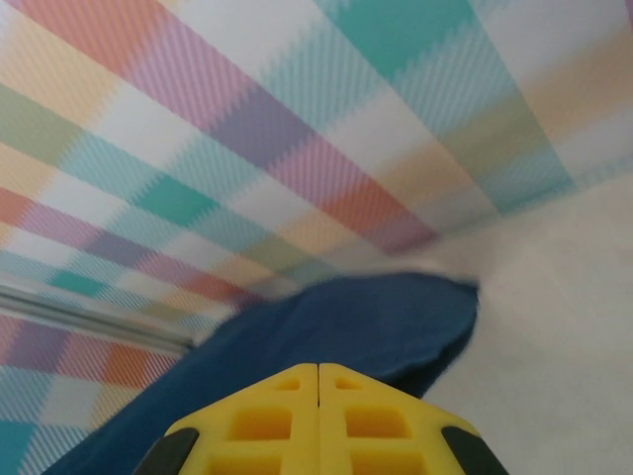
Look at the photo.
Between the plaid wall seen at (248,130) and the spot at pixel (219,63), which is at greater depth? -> The plaid wall seen at (248,130)
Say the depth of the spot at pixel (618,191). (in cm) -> Around 42.1 cm
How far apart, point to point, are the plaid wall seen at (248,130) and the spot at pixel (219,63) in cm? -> Around 7.7 cm
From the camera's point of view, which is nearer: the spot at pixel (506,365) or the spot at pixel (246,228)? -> The spot at pixel (506,365)
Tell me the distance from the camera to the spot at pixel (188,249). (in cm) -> Around 60.6 cm
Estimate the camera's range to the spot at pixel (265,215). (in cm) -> Around 52.9 cm
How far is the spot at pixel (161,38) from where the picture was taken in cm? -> Around 32.3 cm
